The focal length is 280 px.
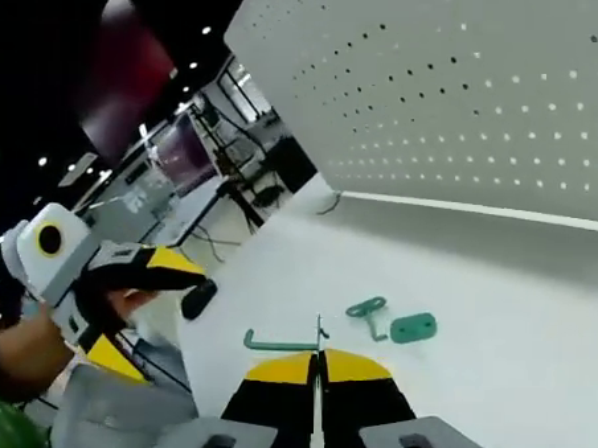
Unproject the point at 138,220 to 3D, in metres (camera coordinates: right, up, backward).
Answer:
(-3.448, 0.076, -5.292)

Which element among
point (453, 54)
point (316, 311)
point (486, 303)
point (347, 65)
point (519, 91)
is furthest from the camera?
point (316, 311)

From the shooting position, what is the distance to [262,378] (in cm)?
8.1

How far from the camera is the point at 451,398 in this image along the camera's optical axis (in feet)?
0.52

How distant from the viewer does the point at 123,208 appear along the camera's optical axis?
5.12 m

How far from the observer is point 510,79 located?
150 mm

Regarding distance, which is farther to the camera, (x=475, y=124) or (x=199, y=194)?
(x=199, y=194)

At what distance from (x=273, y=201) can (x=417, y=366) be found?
123.85 inches

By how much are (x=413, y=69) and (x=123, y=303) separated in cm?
36.1

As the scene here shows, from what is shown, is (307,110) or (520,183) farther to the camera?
(307,110)

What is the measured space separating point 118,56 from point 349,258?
77.2 centimetres

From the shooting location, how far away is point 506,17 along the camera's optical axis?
0.373 feet

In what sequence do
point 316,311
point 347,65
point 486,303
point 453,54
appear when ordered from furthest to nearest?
point 316,311, point 347,65, point 486,303, point 453,54

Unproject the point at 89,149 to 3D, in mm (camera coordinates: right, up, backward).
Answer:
(-3991, 1368, -4057)

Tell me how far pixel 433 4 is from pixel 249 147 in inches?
193.97

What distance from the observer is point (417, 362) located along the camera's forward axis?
204 mm

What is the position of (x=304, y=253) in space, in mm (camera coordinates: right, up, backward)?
(10, -48, -457)

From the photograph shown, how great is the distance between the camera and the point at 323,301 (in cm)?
34.1

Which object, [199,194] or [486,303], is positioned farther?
[199,194]

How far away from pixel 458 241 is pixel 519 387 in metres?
0.18

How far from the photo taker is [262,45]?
347mm

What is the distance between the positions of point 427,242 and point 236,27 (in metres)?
0.42

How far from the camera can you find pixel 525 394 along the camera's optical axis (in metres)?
0.12
